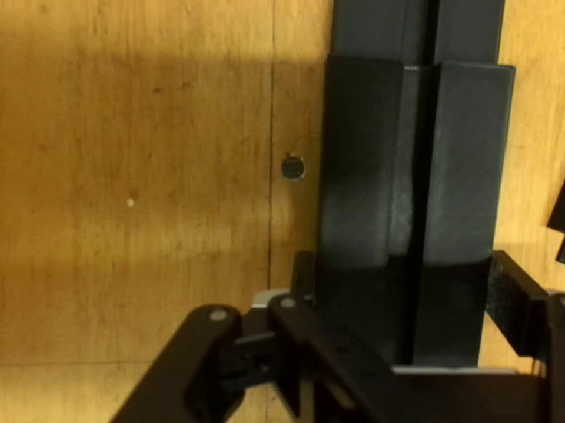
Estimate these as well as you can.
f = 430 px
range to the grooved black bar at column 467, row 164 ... 15 centimetres.
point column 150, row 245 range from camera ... 18 centimetres.
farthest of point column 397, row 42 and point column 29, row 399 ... Point column 29, row 399.
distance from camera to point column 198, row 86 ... 17 centimetres.
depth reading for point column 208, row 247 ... 18 centimetres.
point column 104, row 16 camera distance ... 17 centimetres.
